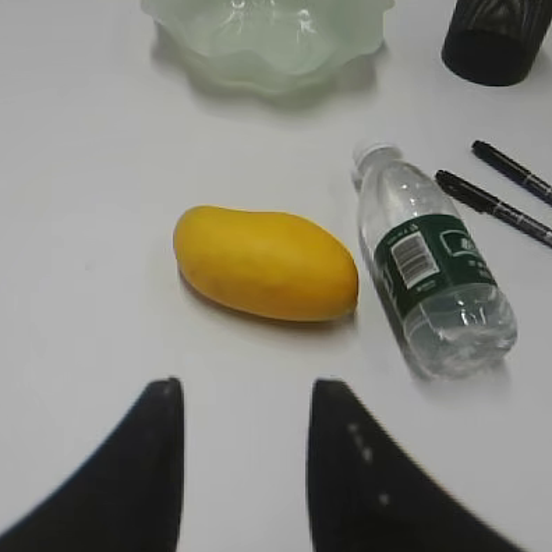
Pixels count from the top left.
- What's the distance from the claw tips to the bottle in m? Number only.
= 0.291
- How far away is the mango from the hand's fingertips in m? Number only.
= 0.273
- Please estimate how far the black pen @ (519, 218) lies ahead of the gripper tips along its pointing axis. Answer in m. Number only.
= 0.358
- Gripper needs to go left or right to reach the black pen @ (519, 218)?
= right
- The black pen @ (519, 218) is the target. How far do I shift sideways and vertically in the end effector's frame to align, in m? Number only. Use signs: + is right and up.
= 0.196, -0.079
